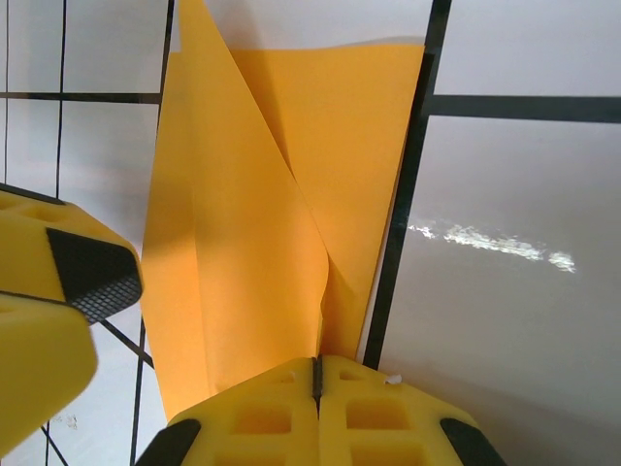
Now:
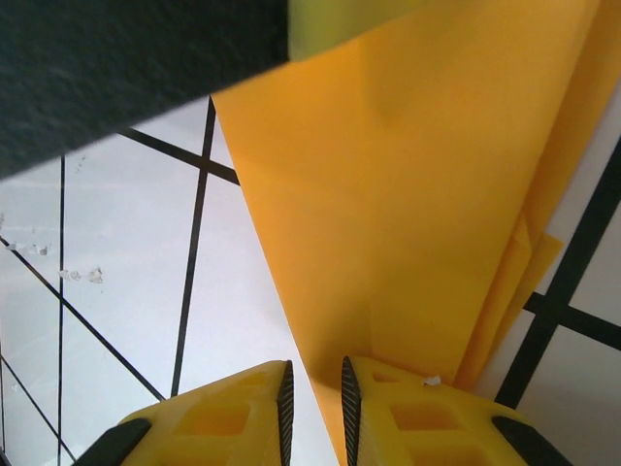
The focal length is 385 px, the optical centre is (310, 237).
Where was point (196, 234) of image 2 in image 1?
[137, 406]
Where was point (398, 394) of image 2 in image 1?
on the gripper
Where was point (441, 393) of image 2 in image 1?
on the gripper
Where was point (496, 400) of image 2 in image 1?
on the gripper
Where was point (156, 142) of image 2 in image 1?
[111, 327]
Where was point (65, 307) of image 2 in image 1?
[50, 444]
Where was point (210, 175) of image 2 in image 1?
[144, 363]
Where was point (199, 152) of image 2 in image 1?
[137, 344]
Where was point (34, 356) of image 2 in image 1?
out of view
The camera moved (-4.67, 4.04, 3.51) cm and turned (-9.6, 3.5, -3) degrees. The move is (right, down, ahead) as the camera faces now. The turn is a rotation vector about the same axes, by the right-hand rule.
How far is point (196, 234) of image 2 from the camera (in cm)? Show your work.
In image 1: (137, 406)
Lens distortion: small
With the camera's turn undone = (137, 406) rotated by (9.6, -3.5, 3) degrees = (112, 328)
Shift in y = 328 − 234 = 94 px
Pixels from centre = 328 − 237 = 91 px
Depth = (focal length × move down − pixels from centre × move ahead) / shift = (385 × 4.04 − 91 × 3.51) / 94 = (1555.4 − 319.41) / 94 = 1235.99 / 94 = 13.1 cm
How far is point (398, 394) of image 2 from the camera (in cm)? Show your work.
In image 1: it moves with the camera, so can't triangulate
Depth by eye ≈ 7.0 cm
